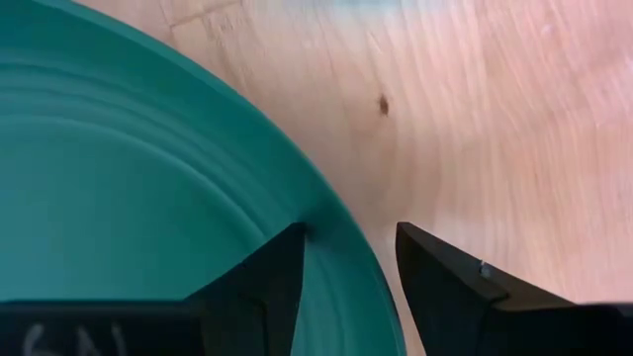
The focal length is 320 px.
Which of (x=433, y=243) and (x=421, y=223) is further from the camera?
(x=421, y=223)

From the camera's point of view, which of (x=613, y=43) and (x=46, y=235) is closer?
(x=613, y=43)

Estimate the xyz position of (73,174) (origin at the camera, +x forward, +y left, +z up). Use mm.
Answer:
(117, 89, 2)

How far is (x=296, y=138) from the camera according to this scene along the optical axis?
11.3cm

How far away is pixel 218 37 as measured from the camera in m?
0.106

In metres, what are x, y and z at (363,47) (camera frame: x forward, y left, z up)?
(0.105, -0.015, 0.044)

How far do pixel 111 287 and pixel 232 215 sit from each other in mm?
61

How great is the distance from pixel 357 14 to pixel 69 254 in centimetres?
13.9

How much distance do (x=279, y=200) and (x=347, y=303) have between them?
0.047 meters

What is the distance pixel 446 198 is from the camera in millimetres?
117

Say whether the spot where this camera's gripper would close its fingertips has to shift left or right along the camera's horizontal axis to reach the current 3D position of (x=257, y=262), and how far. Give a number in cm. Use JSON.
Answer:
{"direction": "left", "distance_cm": 2.4}

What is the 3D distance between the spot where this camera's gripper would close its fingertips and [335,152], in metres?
0.029

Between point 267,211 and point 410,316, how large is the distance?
73 millimetres

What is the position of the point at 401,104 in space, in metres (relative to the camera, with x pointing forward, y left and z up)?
(0.109, -0.029, 0.026)

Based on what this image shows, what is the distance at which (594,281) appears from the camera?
122mm

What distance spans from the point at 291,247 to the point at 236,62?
2.55 inches

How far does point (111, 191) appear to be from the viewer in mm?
117

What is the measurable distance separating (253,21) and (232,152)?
0.044 metres

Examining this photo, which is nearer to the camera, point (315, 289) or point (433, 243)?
point (433, 243)

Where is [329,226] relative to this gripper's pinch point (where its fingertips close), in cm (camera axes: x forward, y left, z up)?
(0.6, 0.6, 0.2)

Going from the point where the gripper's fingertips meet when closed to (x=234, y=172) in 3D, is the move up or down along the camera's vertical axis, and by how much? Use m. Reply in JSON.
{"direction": "up", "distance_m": 0.021}

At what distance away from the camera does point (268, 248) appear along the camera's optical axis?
0.272 ft

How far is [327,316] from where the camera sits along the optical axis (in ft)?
0.404

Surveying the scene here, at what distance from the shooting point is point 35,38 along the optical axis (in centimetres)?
10.5

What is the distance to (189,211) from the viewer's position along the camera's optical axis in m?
0.117
